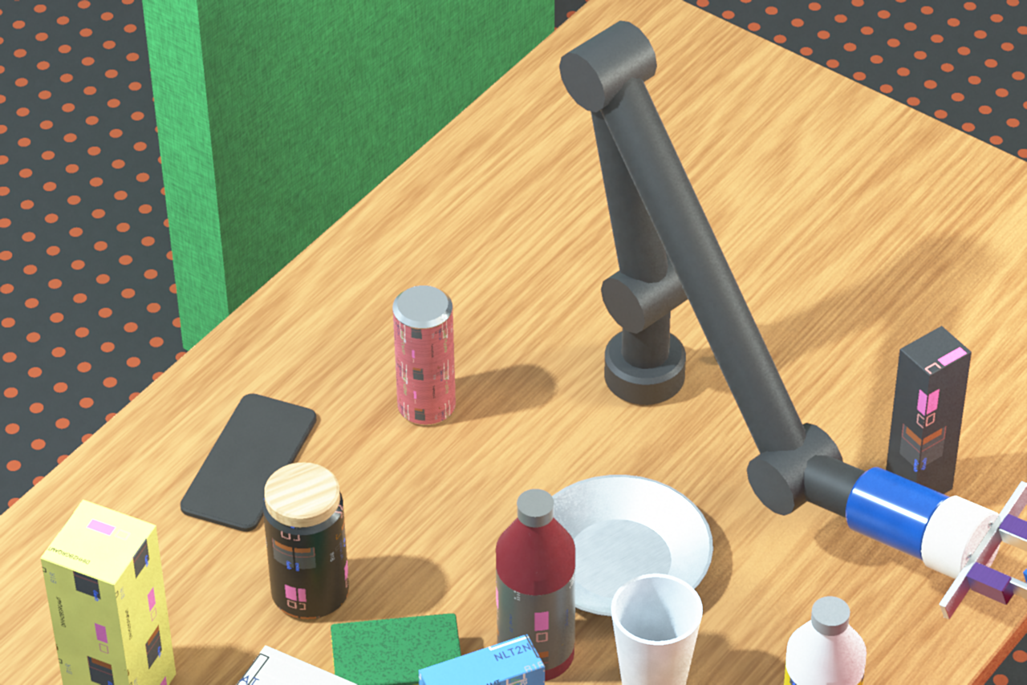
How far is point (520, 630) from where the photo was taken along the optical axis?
2.63 metres

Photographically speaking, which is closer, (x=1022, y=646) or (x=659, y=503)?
(x=659, y=503)

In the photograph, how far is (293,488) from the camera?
2652mm

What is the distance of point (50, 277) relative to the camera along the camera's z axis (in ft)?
14.20

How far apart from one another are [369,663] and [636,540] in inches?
11.01

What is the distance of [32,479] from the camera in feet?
13.36

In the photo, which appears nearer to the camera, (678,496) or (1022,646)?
(678,496)

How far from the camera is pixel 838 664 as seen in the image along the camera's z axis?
2.53 meters

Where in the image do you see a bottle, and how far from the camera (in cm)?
(826, 648), 252.3 cm

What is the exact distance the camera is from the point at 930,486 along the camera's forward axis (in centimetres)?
279.8

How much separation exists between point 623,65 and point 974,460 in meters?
0.50

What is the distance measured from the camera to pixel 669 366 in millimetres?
2885

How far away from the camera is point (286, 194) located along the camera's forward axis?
4089 millimetres

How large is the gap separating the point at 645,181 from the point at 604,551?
330 mm

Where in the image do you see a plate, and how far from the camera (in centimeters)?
[630,535], 278.7 centimeters

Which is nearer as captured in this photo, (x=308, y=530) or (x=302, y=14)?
(x=308, y=530)

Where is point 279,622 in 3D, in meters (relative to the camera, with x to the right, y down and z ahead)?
(-0.200, 0.240, 2.727)

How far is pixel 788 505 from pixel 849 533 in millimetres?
110

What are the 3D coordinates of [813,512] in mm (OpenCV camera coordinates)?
(265, 150, 2809)
